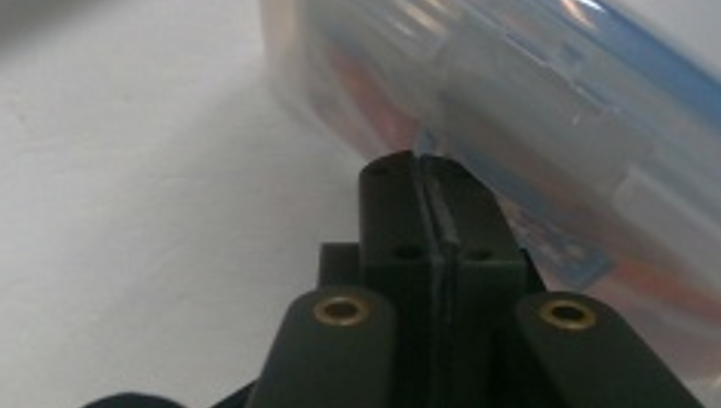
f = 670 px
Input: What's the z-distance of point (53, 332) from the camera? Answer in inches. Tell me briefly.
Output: 4.6in, roughly.
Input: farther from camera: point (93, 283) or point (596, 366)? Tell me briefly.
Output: Farther: point (93, 283)
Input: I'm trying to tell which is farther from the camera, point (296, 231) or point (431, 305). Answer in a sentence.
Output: Point (296, 231) is further away.
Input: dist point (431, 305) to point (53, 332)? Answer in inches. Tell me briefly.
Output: Looks like 2.8in.
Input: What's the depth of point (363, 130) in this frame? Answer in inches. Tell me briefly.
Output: Somewhere near 5.1in.
